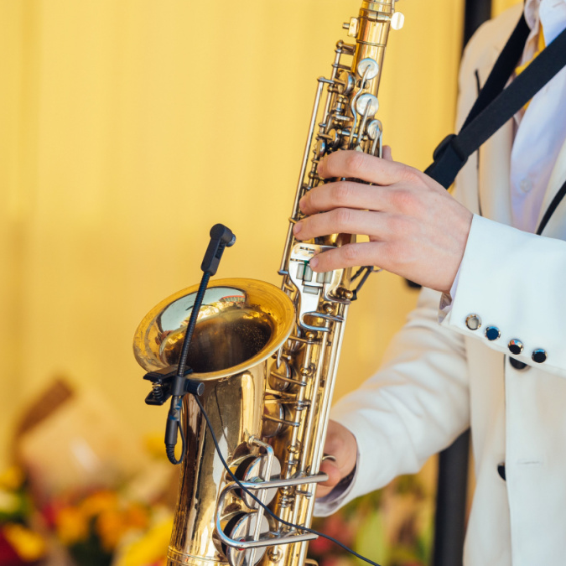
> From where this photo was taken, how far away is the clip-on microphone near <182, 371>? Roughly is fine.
That's 103 cm.
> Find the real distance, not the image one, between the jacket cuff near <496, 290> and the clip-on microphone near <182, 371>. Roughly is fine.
~28 cm
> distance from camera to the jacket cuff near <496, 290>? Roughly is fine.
Somewhere near 100 cm.
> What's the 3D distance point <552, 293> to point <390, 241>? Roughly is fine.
Around 14 cm, point to point.
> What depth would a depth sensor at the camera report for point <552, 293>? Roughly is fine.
Its depth is about 100 cm.
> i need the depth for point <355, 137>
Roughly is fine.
The depth is 120 cm.
